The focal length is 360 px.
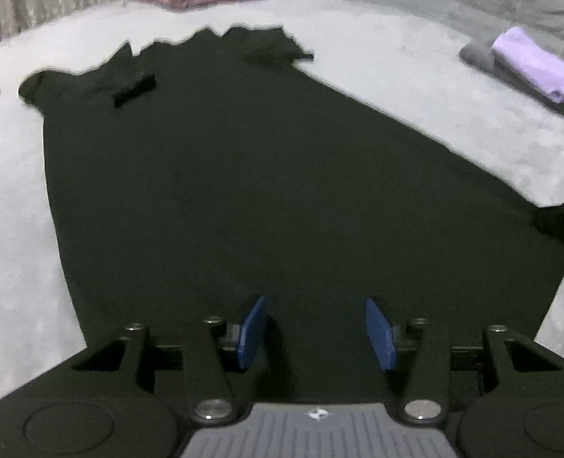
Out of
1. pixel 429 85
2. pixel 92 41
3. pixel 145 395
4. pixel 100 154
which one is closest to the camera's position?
pixel 145 395

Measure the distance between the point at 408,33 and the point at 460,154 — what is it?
444mm

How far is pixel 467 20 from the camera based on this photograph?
2.028 feet

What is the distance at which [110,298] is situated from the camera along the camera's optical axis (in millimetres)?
193

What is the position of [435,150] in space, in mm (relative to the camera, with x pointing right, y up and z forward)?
(140, 72, 300)

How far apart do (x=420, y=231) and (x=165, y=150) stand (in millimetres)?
221

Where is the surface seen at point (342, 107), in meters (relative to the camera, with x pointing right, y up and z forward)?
(0.061, 0.126, 0.353)

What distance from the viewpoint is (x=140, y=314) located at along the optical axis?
18.7cm

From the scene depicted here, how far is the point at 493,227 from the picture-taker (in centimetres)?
23.0

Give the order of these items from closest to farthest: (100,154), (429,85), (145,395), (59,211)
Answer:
1. (145,395)
2. (59,211)
3. (100,154)
4. (429,85)

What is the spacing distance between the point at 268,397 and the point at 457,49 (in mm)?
655

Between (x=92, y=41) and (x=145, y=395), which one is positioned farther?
(x=92, y=41)

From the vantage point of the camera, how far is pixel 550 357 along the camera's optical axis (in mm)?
65

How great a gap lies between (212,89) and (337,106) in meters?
0.145

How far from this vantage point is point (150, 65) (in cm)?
46.0

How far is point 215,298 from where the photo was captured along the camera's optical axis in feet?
0.644

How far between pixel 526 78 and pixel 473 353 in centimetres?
53.4

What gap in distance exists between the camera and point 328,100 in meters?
0.364

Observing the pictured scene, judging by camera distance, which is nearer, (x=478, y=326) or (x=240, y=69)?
(x=478, y=326)

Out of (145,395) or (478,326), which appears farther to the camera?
(478,326)

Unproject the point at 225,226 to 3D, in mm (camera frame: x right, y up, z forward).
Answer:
(-37, 1, 235)

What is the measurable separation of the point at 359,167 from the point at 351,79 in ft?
0.653

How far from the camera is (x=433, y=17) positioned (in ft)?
2.216
